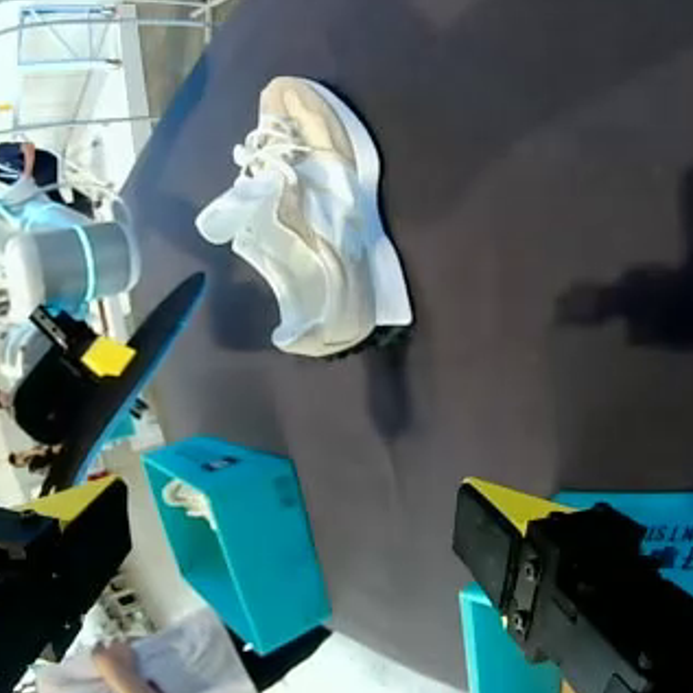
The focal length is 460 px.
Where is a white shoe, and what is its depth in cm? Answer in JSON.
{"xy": [300, 213], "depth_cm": 37.5}
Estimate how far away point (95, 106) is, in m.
3.53
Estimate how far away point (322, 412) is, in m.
0.57
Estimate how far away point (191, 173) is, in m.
0.76
